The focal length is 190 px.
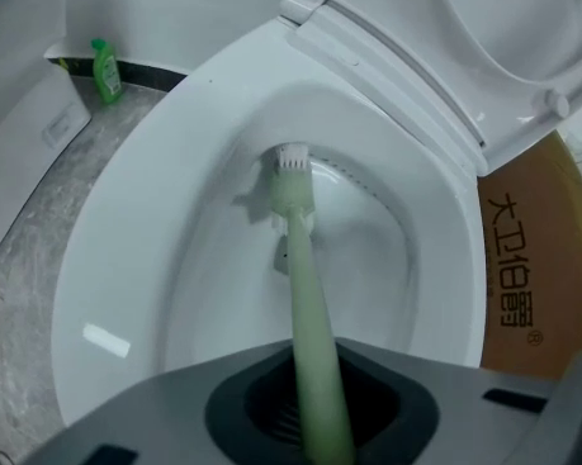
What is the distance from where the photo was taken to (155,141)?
0.079m

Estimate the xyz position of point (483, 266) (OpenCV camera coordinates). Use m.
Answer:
(0.233, 0.038, 0.164)

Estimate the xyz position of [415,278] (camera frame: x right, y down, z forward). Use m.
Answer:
(0.173, 0.063, 0.229)

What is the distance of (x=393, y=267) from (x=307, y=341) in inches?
9.83

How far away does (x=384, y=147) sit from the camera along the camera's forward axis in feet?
0.660

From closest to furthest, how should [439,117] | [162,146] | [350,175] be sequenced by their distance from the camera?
1. [162,146]
2. [439,117]
3. [350,175]

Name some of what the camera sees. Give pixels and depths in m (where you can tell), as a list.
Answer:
- bowl (147, 266): 0.066 m
- brush (308, 304)

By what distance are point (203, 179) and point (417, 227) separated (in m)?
0.263

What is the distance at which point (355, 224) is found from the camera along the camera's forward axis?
307 mm

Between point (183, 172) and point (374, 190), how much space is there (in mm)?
261

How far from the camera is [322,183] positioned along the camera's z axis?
285 mm

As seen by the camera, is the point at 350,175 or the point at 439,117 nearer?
the point at 439,117

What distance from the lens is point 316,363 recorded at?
7.5cm

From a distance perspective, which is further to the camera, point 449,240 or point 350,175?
point 350,175

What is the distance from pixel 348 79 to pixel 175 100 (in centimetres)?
15.5

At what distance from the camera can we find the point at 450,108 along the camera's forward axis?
180 mm

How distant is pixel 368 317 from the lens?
0.268m

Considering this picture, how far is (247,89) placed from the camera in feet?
0.358
